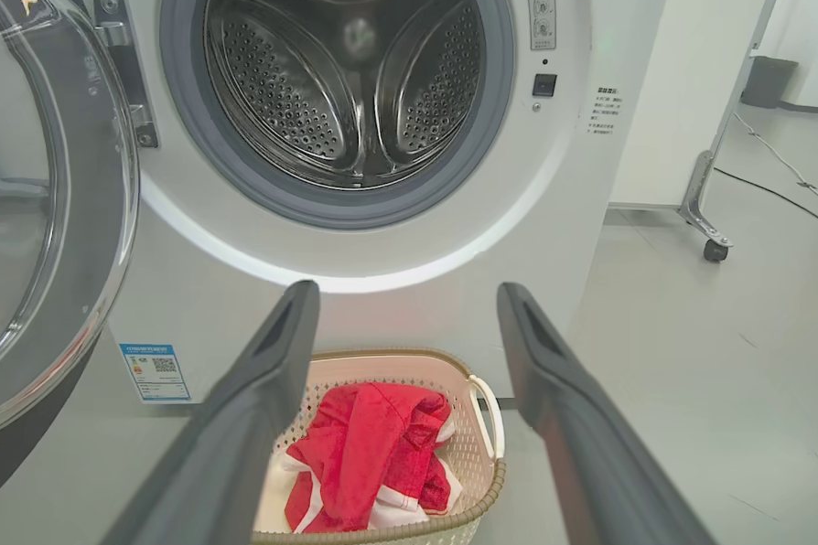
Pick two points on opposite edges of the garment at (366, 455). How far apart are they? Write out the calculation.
Actual size ≈ 18.0 cm
Edge pixels: (280, 465), (436, 448)
Size in the image = √((436 − 280)² + (465 − 448)²) = 157 px
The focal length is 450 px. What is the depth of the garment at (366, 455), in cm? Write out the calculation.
Distance = focal length × actual size / size in the image = 450 × 18.0 / 157 = 51.6 cm
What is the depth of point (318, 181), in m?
0.490
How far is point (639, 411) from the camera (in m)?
0.782
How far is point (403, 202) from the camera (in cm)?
50.8
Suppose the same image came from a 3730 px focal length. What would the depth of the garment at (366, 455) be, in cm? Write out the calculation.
Distance = focal length × actual size / size in the image = 3730 × 18.0 / 157 = 427.6 cm
